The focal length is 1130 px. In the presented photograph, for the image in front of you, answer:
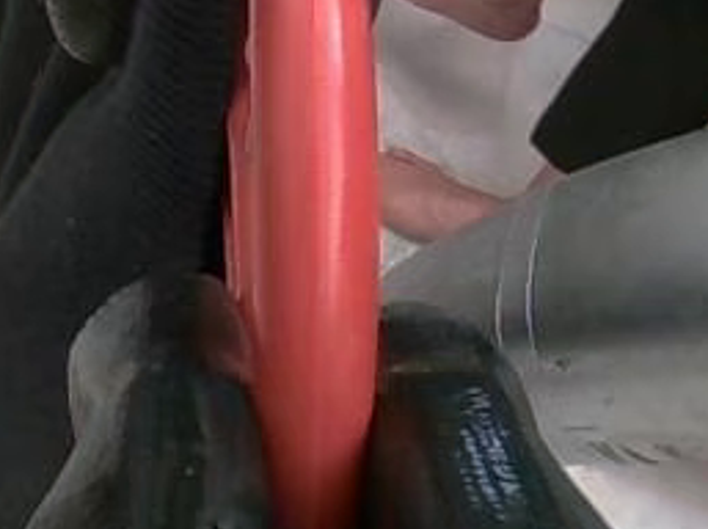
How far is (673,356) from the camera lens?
0.333 m

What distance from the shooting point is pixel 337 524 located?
7.5 centimetres

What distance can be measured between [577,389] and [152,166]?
10.14 inches

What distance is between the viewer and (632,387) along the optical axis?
0.348 meters

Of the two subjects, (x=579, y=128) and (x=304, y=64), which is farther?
(x=579, y=128)

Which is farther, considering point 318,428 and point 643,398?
point 643,398

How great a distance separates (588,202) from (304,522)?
0.299 metres

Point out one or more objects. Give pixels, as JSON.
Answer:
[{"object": "dark knitted black garment", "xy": [39, 274]}, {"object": "flat red plastic hanger bar", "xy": [304, 136]}]

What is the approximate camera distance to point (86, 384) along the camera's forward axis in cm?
8.0

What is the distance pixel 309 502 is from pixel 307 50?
0.030 meters

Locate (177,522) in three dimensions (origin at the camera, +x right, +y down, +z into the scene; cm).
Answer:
(-1.0, 1.5, 6.3)

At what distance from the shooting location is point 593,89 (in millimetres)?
874

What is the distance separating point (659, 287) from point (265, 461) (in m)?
0.272

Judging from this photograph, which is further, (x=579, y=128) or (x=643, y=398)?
(x=579, y=128)

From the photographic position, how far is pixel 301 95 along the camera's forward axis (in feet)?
0.243

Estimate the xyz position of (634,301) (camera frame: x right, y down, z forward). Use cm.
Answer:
(7.9, 1.0, 33.6)

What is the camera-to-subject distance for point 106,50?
138mm

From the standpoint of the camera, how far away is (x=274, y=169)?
7.5 centimetres
